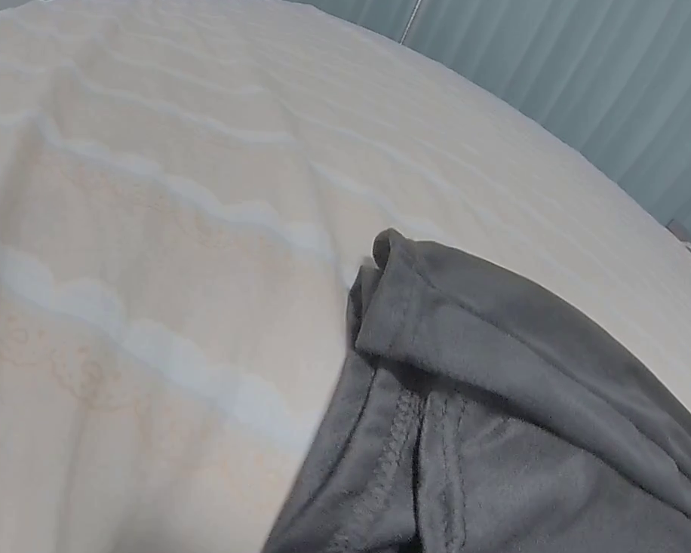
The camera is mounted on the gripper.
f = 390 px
deeper of the spot at (307, 16) and the spot at (81, 213) - the spot at (307, 16)
additional distance the spot at (549, 221) beyond the spot at (252, 424) - 29.0 cm
estimated 3D distance, the spot at (549, 221) to the spot at (252, 424) - 38.0 cm
